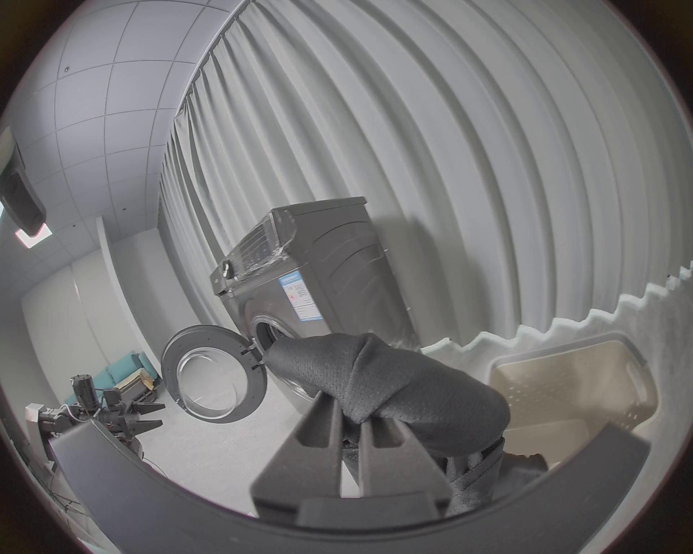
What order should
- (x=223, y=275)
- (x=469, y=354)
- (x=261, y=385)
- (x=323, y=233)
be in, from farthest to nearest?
(x=469, y=354) > (x=261, y=385) > (x=223, y=275) > (x=323, y=233)

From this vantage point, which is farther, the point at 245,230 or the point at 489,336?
the point at 245,230

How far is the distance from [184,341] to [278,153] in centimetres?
104.6

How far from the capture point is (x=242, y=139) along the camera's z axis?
3.193ft

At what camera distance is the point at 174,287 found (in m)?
3.04

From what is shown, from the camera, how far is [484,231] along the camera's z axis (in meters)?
0.62

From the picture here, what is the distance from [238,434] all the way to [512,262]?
1.67m

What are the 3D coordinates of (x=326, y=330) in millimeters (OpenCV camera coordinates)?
(-42, 114, 384)

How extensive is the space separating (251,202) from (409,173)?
1054 mm

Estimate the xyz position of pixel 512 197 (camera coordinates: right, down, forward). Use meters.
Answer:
(0.621, -0.298, 0.526)

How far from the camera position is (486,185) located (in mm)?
532

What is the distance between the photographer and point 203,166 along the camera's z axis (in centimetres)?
126.8

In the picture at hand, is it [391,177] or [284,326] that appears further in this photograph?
[391,177]

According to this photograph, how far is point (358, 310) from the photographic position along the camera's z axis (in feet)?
1.51

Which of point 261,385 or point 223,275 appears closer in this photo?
point 223,275

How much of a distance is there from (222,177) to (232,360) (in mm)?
1361

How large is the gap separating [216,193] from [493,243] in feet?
6.22

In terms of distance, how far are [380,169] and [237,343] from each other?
3.101 ft

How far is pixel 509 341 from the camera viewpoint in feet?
2.25

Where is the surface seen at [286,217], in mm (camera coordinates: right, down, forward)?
(-117, -116, 347)

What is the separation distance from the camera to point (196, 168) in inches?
50.58

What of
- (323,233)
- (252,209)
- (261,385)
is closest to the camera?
(323,233)

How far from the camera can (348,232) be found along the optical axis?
50.5 centimetres
